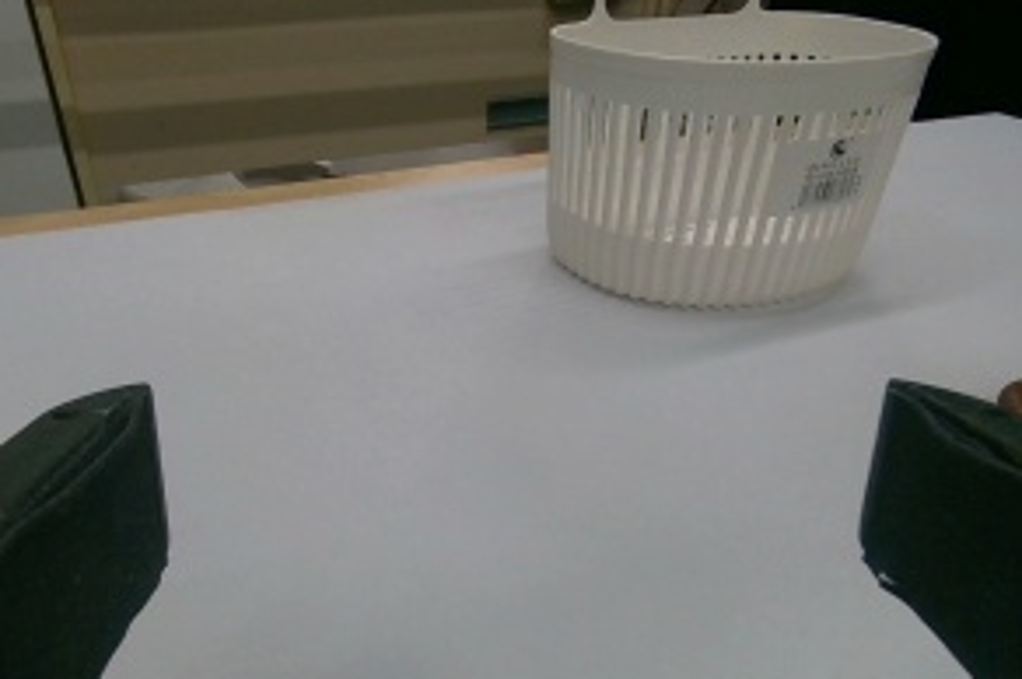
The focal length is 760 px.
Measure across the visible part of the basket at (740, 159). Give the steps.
True size ≈ 14.4 cm
Edge pixels: (551, 73), (882, 189)
Apparent size = √((882 − 551)² + (189 − 73)²) = 351 px
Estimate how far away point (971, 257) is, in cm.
36.9
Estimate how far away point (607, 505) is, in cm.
22.1
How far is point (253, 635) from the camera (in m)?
0.183
